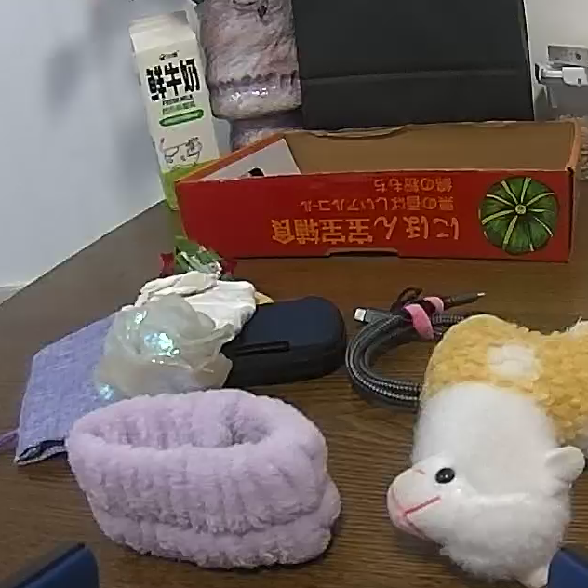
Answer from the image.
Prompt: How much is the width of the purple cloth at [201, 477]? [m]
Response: 0.064

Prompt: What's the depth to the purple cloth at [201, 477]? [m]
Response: 0.232

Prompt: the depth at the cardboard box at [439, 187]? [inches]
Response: 19.0

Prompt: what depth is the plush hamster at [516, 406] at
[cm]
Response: 24.0

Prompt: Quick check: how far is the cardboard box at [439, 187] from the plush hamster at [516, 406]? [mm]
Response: 285

